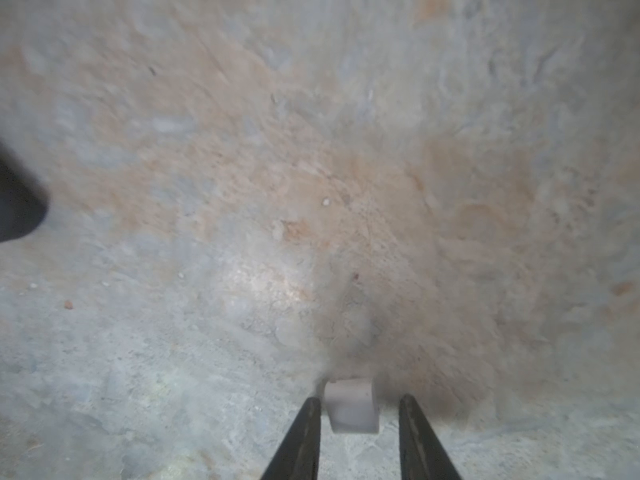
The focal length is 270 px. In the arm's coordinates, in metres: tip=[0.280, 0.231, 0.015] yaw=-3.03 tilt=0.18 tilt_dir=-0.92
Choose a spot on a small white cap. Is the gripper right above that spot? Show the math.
Small white cap: at (352, 405)
Where the gripper would land: (361, 407)
Gap right in the picture ≈ -0.003 m
Gap up in the picture ≈ 0.003 m
Picture right, in the arm's axes = (cos(yaw), sin(yaw)) = (cos(-3.03), sin(-3.03)) = (-0.994, -0.111)
Picture up, in the arm's axes = (-sin(yaw), cos(yaw)) = (0.111, -0.994)
Move = gap right × picture right + gap up × picture up = -0.003 × (-0.994, -0.111) + 0.003 × (0.111, -0.994) = (0.003, -0.003) m
Goal = tip + move = (0.280, 0.231) + (0.003, -0.003) = (0.283, 0.228) m
Length of the move = √(0.003² + (-0.003)²) = 0.004 m
Lined up (within 0.02 m)? 0.004 < 0.02, so yes
